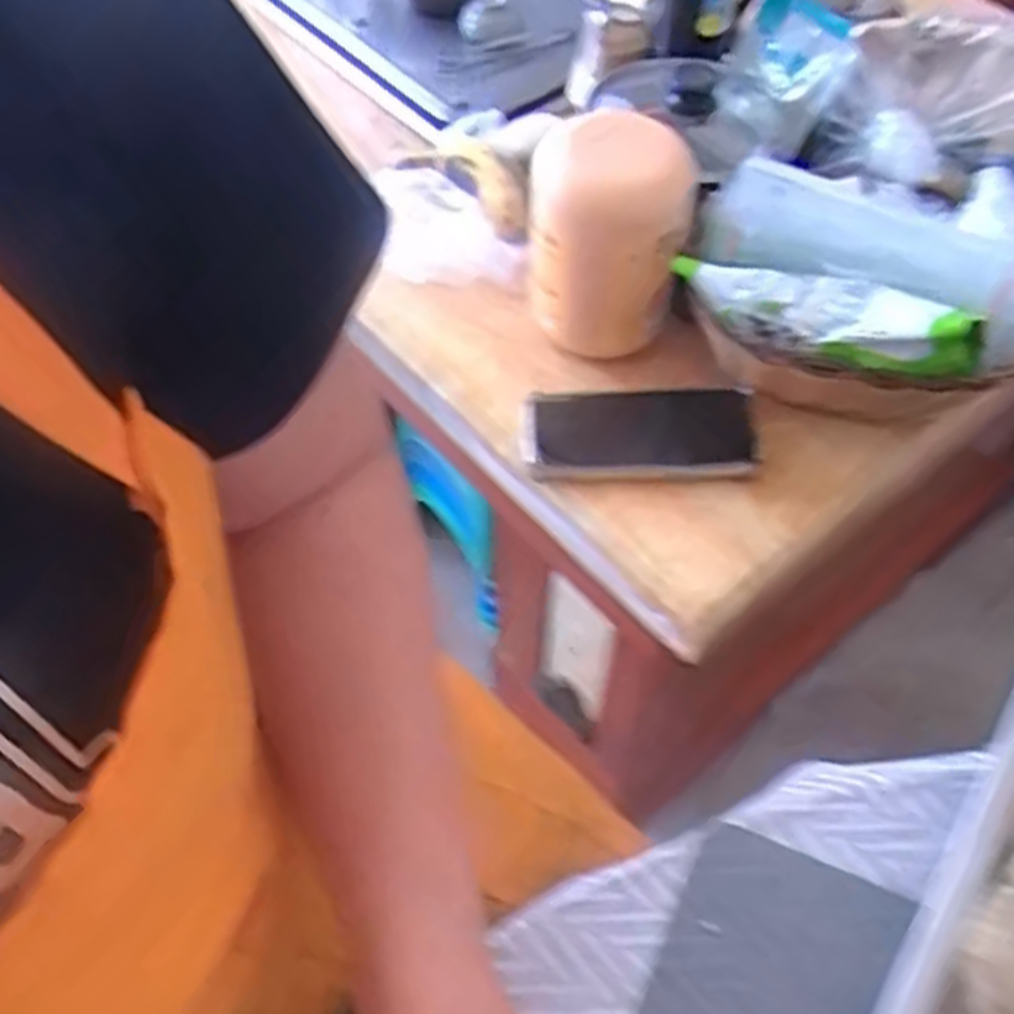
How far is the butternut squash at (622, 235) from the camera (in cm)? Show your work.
Edge pixels: (608, 109), (608, 360)
Actual size: about 18.0 cm
Size in the image = 360 - 109 = 251 px
Focal length: about 1000 px
Distance from the camera = focal length * actual size / size in the image = 1000 * 18.0 / 251 = 71.7 cm
